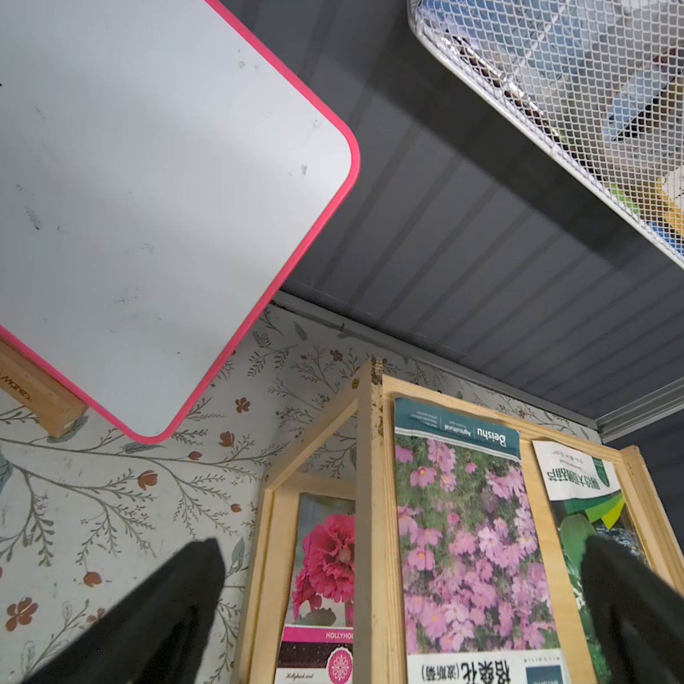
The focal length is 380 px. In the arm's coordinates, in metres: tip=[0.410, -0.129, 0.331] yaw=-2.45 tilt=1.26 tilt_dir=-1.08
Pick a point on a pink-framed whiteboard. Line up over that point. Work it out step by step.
Pink-framed whiteboard: at (102, 167)
Spot straight below the gripper: (177, 659)
Error right in the picture: about -0.163 m
Error up in the picture: about 0.233 m
Picture right, in the arm's axes = (cos(yaw), sin(yaw)) = (cos(-2.45), sin(-2.45)) = (-0.770, -0.638)
Picture up, in the arm's axes = (-sin(yaw), cos(yaw)) = (0.638, -0.770)
Move = error right * picture right + error up * picture up = -0.163 * (-0.770, -0.638) + 0.233 * (0.638, -0.770) = (0.274, -0.075) m
Target = tip + move = (0.410, -0.129) + (0.274, -0.075) = (0.684, -0.204) m
Length of the move = sqrt(0.274^2 + (-0.075)^2) = 0.284 m
Lined up before moving (within 0.02 m)? 0.284 >= 0.02, so no
